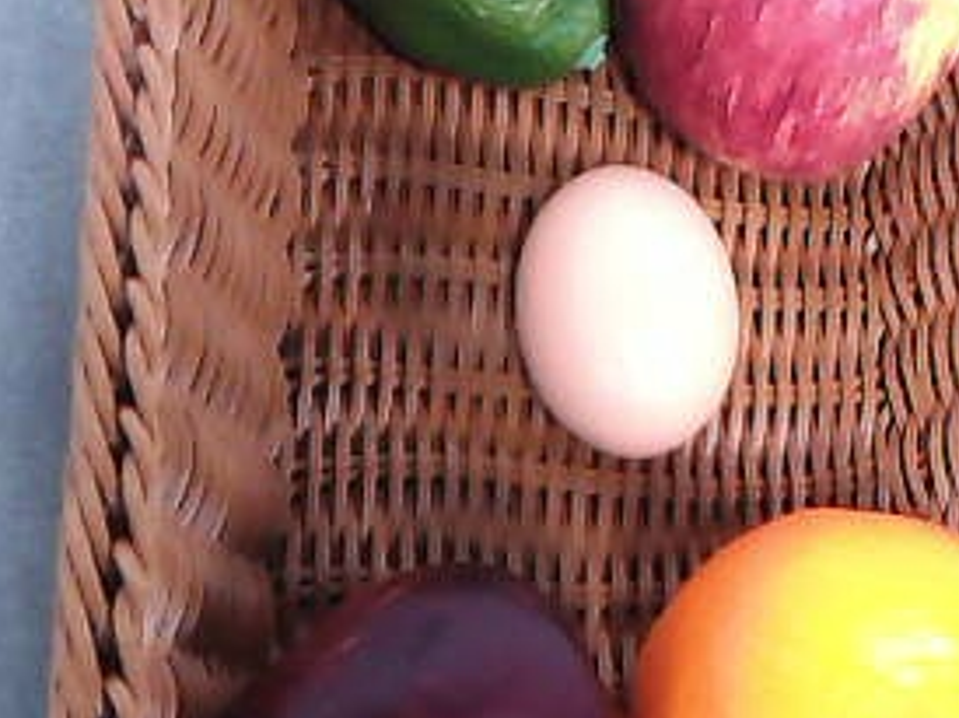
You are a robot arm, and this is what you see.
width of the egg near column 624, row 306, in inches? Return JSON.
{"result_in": 1.7}
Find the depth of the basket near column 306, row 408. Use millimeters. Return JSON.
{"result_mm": 307}
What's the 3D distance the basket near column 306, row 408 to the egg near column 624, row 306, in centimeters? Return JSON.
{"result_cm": 6.6}
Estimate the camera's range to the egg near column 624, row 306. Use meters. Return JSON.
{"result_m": 0.295}
